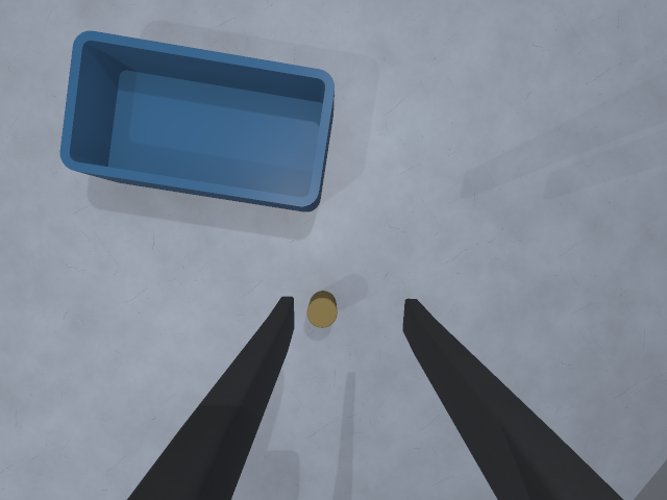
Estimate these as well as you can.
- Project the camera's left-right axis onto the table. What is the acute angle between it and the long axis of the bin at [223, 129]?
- Approx. 9°
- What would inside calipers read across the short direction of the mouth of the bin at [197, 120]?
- Approx. 10.8cm
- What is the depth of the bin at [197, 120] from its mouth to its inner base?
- Approx. 4.5cm
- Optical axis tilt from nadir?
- Approx. 2°
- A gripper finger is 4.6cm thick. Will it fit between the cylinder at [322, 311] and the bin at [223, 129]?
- Yes
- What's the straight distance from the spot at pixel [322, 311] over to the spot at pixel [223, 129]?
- Approx. 21.6cm
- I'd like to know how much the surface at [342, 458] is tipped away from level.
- Approx. 0°
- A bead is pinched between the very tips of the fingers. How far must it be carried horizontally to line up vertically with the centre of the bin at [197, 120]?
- Approx. 19.7cm
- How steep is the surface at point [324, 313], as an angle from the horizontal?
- Approx. 0°
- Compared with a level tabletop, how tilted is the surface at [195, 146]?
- Approx. 0°
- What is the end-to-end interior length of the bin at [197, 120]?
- Approx. 21.8cm
